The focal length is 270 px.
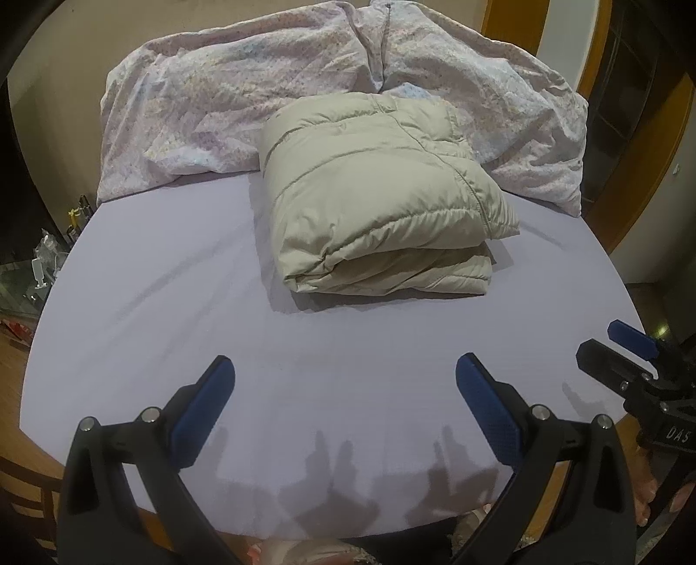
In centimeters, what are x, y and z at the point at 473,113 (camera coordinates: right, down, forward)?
(24.3, -32.9, 39.4)

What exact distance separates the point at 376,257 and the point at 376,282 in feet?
0.085

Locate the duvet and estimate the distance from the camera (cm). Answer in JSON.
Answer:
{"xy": [369, 181], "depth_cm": 23.1}

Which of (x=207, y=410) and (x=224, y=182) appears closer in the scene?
(x=207, y=410)

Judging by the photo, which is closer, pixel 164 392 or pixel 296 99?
pixel 164 392

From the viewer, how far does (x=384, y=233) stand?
0.730ft

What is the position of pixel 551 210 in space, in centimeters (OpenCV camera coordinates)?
(50.0, -18.2, 49.3)

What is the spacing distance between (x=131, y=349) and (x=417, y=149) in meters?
0.391

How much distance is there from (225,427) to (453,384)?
220 mm

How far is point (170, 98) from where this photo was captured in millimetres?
306

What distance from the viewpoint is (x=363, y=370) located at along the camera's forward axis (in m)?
0.243

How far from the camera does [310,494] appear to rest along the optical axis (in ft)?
0.553

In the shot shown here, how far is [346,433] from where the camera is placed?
0.206m

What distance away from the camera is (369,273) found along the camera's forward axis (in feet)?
0.865

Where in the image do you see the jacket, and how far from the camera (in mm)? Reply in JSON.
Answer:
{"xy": [383, 208], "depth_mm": 220}

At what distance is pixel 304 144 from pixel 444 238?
0.608 ft

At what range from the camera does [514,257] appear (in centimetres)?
36.6

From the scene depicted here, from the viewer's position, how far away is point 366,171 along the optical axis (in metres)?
0.238
